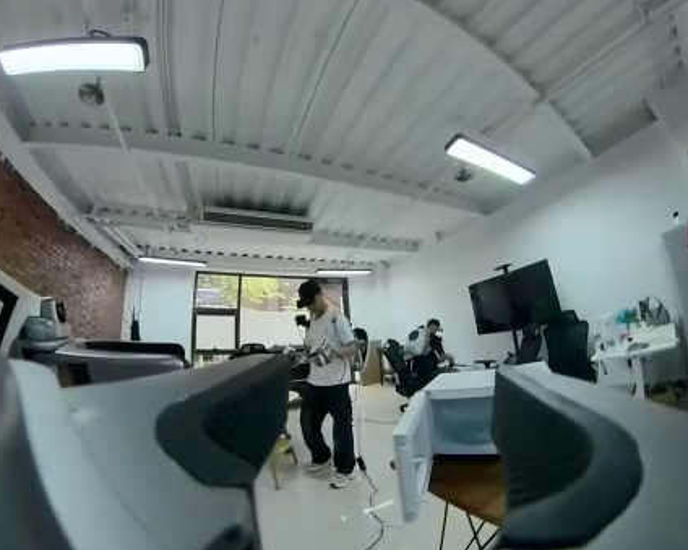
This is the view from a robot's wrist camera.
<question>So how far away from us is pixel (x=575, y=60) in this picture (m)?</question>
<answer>1.03 metres</answer>
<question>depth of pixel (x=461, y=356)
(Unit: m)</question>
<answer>3.97 metres</answer>
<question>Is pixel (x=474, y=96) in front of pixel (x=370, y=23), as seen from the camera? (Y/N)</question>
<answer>N</answer>
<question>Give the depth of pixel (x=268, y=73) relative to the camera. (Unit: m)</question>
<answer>1.64 metres</answer>
